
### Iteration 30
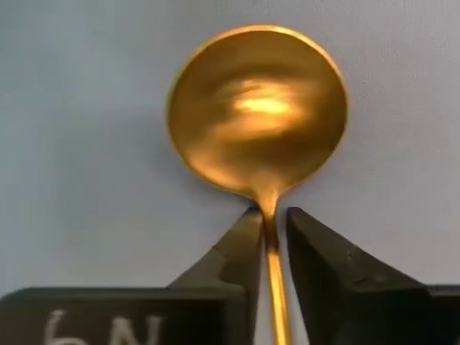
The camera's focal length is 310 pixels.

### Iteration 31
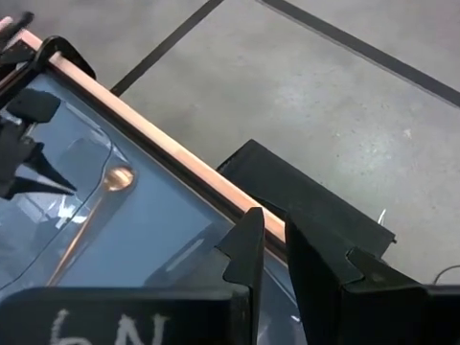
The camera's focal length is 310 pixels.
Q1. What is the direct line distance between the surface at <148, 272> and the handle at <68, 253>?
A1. approximately 5.1 inches


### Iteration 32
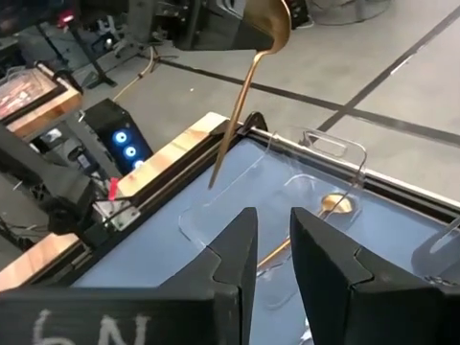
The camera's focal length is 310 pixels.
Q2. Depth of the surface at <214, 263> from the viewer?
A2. approximately 2.6 inches

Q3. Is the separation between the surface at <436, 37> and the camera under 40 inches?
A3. no

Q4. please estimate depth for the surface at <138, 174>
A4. approximately 29.9 inches

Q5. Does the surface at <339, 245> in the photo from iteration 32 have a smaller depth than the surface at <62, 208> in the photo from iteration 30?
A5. yes


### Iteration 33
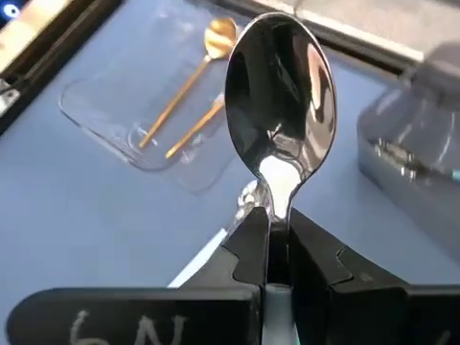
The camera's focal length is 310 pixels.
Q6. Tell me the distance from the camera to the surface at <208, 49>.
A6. approximately 16.9 inches

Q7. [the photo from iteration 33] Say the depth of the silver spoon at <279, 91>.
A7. approximately 3.9 inches

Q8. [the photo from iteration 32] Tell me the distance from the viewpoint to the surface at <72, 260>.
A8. approximately 24.1 inches

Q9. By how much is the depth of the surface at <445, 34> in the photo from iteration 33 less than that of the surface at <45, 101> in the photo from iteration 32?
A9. 8.9 inches

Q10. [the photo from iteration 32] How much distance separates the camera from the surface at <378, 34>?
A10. approximately 102.2 inches

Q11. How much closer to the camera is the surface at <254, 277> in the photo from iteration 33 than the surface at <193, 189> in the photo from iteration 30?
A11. 1.7 inches

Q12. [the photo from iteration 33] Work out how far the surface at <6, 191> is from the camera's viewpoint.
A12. approximately 17.7 inches

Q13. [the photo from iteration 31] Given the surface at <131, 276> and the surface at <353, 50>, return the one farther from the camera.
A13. the surface at <353, 50>

